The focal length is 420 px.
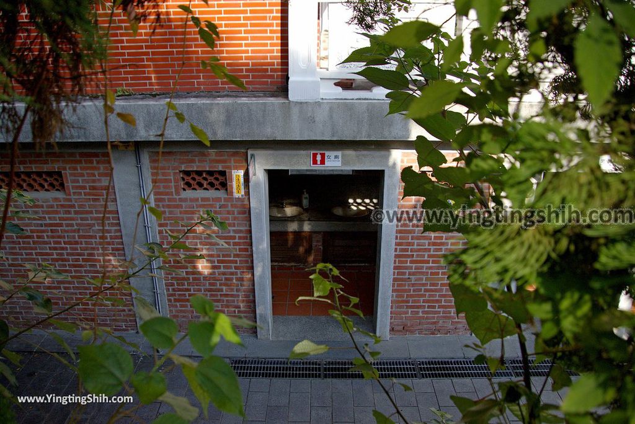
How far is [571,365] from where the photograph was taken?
36.0 inches

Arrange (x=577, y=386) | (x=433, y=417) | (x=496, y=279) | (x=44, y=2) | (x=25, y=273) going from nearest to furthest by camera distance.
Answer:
(x=577, y=386), (x=496, y=279), (x=44, y=2), (x=433, y=417), (x=25, y=273)

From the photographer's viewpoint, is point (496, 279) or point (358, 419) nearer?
point (496, 279)

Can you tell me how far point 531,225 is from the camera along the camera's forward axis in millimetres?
794

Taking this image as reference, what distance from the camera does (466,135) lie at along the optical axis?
2.77 feet

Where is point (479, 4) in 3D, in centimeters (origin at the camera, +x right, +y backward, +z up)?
(22, -58, 28)

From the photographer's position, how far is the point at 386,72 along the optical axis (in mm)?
1265

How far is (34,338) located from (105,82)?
5.69m

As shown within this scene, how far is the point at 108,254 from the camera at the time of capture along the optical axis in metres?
5.23

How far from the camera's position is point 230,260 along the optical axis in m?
5.27

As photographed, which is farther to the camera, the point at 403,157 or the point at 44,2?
the point at 403,157

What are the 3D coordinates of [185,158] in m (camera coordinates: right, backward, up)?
(-1.51, -4.87, 0.61)

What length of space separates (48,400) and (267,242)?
297 centimetres

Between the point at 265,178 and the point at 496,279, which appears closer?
the point at 496,279

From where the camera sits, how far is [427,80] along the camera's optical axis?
50.6 inches

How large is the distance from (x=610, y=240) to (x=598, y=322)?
16 centimetres

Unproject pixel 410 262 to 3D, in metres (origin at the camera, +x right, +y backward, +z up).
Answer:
(1.14, -5.25, -0.62)

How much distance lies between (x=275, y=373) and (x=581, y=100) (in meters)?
4.81

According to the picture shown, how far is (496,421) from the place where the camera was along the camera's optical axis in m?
3.57

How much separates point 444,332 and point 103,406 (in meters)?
4.14

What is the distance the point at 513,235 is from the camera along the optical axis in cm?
79

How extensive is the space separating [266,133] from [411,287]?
263cm

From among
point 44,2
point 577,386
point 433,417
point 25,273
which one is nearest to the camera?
point 577,386
